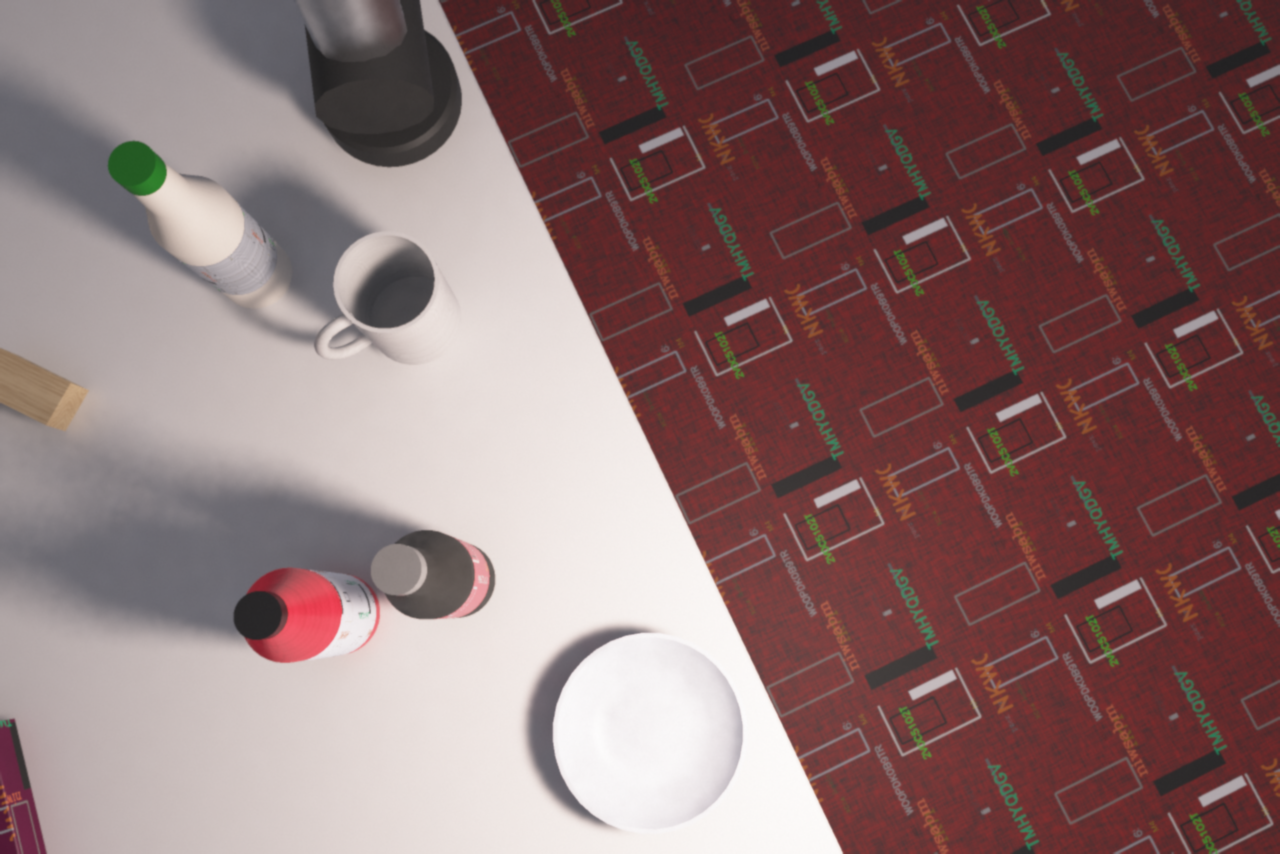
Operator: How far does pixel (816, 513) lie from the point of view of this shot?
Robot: ~1.50 m.
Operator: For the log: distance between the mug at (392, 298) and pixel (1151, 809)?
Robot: ~1.18 m.
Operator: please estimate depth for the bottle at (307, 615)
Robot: ~0.72 m.
